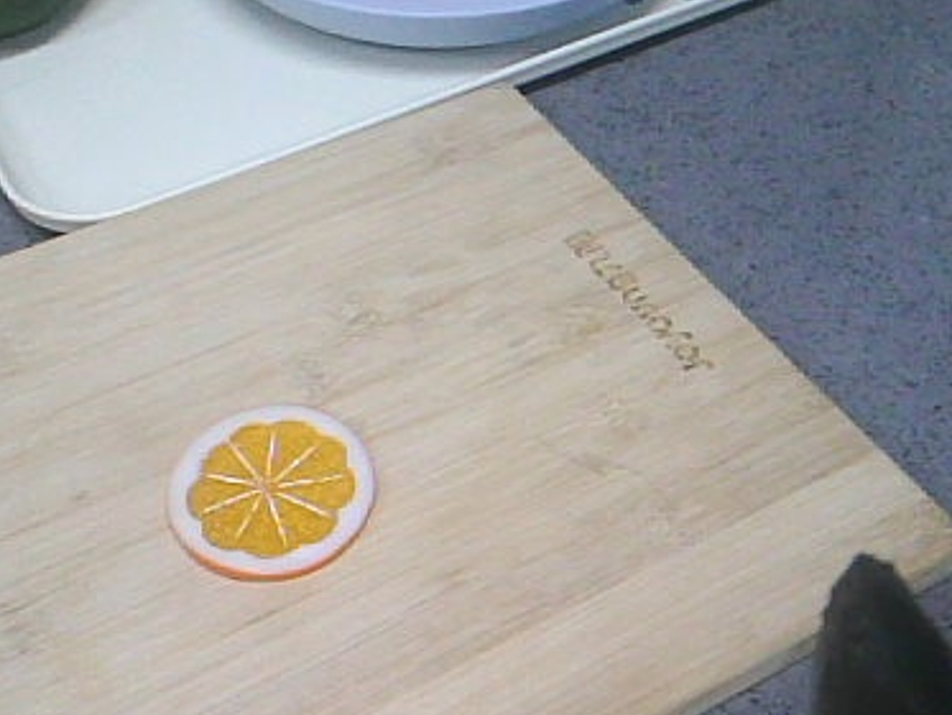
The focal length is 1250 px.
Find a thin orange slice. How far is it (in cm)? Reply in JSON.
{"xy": [274, 486], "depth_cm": 34.9}
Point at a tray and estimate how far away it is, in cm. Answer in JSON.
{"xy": [172, 85], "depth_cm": 49.4}
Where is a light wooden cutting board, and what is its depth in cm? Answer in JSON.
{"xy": [624, 501], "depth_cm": 34.8}
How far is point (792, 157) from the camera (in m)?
0.46
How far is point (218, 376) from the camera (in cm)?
38.0
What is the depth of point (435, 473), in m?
0.36
